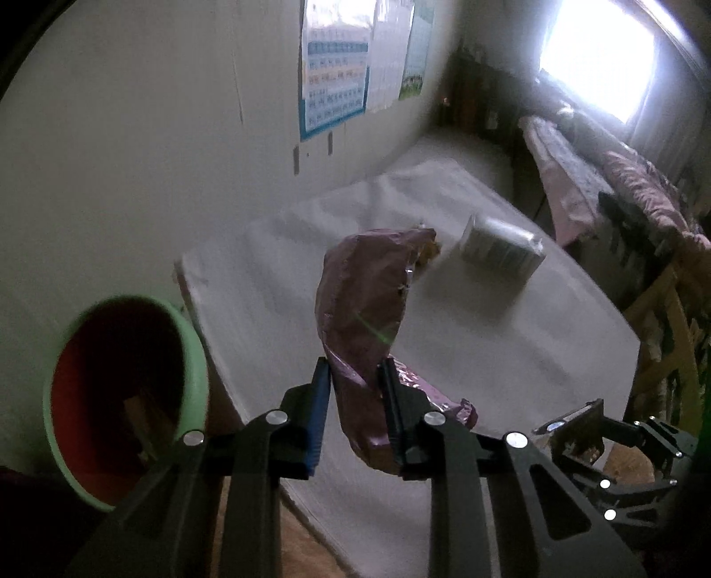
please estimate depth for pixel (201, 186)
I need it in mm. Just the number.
421
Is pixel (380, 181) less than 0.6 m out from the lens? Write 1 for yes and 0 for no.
1
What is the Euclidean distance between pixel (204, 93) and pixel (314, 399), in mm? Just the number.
500
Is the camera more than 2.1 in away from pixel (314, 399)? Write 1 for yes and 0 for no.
1
